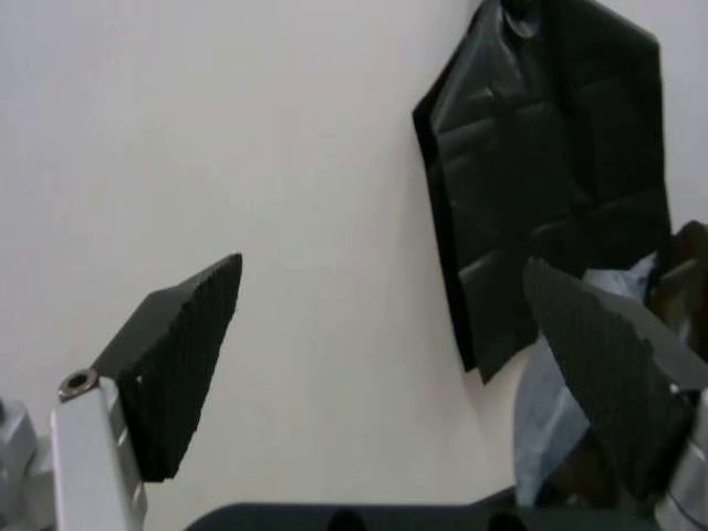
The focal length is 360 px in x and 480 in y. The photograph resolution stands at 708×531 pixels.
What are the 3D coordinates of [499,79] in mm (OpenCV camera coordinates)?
(177, -171, 434)

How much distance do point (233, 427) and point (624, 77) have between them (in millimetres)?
586

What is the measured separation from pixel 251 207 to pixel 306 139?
0.092 metres

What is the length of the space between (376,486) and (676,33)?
0.617 meters

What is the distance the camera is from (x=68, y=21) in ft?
1.302

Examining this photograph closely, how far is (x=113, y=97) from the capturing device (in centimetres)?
40.9

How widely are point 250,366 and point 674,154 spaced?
622 mm

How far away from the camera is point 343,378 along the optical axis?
47.1 centimetres

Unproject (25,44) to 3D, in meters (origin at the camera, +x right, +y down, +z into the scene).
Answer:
(-0.361, -0.184, 0.393)

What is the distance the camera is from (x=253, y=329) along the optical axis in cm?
45.1

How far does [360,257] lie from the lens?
1.512ft

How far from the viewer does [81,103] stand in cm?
40.5

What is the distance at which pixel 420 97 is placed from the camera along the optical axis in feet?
1.493

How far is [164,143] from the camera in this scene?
1.379ft

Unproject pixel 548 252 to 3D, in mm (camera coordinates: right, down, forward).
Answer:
(247, -14, 455)

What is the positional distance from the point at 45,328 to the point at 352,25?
45.4cm

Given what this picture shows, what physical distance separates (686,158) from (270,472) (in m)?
0.662

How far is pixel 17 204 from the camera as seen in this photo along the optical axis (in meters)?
0.404
